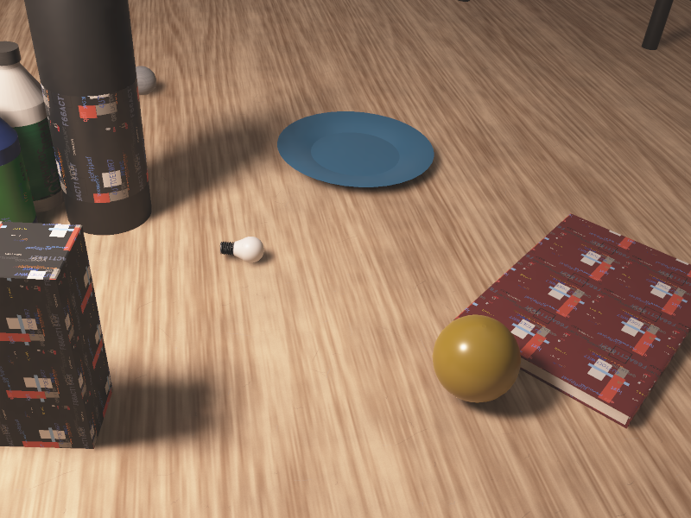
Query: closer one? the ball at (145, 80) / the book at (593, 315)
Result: The nearer one is the book.
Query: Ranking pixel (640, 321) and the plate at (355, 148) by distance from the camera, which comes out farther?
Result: Farther: the plate at (355, 148)
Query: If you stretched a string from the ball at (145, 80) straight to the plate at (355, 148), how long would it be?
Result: 12.4 inches
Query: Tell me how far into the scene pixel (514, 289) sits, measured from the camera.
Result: The camera is 27.6 inches from pixel (514, 289).
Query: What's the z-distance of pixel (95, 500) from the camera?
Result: About 19.8 inches.
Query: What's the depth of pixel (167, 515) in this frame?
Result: It's 19.6 inches away.
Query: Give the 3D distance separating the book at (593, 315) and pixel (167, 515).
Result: roughly 16.4 inches
